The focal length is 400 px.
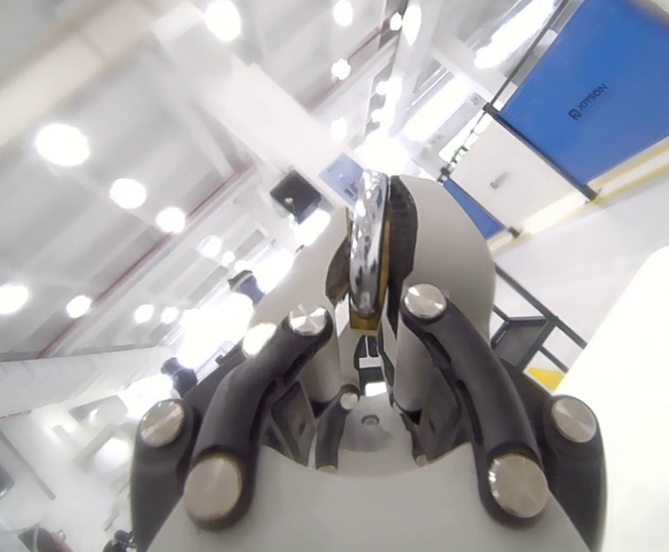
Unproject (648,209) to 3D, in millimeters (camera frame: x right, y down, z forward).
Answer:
(1783, -358, 2047)

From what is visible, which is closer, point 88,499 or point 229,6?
point 229,6

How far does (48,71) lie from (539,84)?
133.09 inches

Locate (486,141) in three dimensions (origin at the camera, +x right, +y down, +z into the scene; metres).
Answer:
(1.380, -1.216, 3.430)

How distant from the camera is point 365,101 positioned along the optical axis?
5.552 meters

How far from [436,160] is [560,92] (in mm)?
2889

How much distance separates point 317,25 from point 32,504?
5.810 metres

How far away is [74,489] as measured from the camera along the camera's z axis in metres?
4.906

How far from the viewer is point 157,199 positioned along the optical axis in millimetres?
4810

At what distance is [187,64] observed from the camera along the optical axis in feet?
9.938

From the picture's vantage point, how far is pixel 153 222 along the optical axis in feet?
16.577

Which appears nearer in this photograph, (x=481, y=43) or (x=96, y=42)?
(x=96, y=42)

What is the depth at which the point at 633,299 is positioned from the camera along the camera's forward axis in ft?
1.820

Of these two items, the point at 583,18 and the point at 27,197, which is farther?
the point at 27,197

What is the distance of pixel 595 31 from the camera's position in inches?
75.70

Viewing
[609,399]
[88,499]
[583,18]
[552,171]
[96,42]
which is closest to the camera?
[609,399]

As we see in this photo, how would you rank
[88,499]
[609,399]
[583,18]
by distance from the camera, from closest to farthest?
[609,399], [583,18], [88,499]

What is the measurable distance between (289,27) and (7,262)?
3532 mm

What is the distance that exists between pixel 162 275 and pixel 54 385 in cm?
170.6

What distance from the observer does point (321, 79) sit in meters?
4.924

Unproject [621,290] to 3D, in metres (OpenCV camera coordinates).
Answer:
(1.392, 0.085, 1.822)

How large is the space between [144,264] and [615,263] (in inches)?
204.21

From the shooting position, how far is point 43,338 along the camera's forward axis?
518.8 cm
